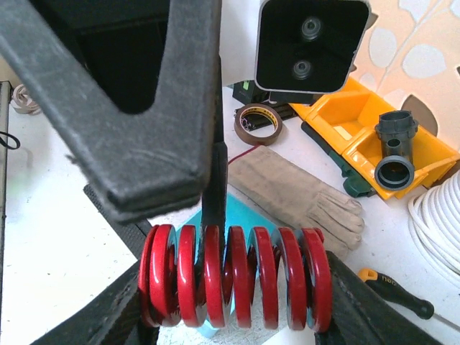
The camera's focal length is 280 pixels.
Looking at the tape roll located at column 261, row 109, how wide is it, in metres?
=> About 0.100 m
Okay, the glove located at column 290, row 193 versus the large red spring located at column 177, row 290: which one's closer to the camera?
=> The large red spring
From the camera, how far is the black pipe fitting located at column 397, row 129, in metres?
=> About 0.474 m
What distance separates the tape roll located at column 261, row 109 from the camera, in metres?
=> About 0.599 m
